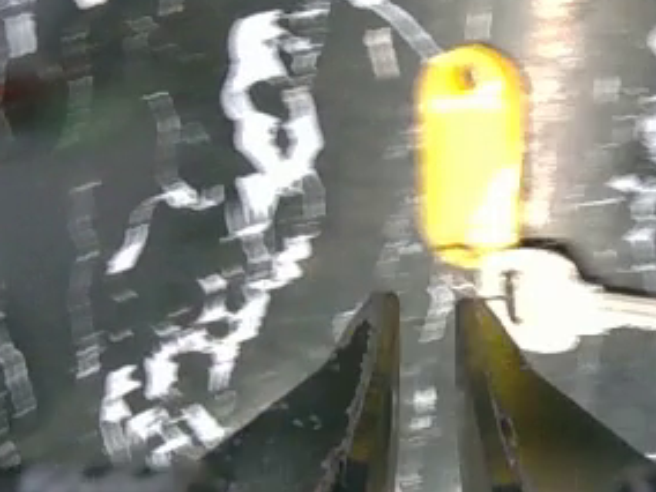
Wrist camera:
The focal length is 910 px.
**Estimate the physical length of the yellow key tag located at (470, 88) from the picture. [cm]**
4.9

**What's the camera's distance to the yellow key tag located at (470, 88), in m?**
0.192

